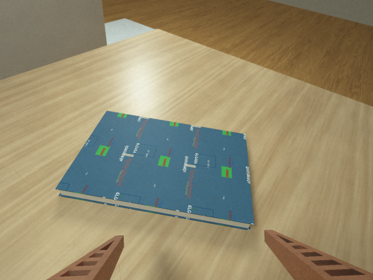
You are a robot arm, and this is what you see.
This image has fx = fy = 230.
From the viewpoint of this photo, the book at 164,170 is 244 millimetres away.
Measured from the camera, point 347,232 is 229 millimetres away.
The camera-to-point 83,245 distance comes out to 192 millimetres.
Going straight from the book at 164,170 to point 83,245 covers 97 millimetres.
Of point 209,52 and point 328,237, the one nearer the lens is point 328,237.
